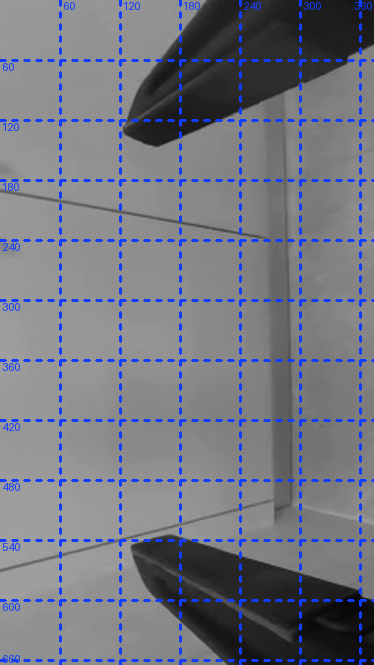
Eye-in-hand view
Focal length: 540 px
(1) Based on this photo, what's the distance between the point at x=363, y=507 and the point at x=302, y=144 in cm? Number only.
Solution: 58.5
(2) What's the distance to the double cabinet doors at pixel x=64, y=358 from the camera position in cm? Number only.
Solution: 59.2
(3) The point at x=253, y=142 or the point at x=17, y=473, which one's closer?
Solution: point at x=17, y=473
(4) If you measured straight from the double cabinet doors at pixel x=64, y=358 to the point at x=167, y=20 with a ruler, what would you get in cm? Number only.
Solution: 48.0
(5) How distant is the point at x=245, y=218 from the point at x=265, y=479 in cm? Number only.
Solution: 38.7
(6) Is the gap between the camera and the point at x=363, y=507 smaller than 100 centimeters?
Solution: Yes
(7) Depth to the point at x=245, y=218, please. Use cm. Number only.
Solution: 80.1
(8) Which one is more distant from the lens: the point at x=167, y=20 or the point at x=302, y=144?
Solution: point at x=302, y=144
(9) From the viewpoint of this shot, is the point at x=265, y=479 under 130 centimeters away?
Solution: Yes
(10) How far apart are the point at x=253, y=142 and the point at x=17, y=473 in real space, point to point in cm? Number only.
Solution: 58.7
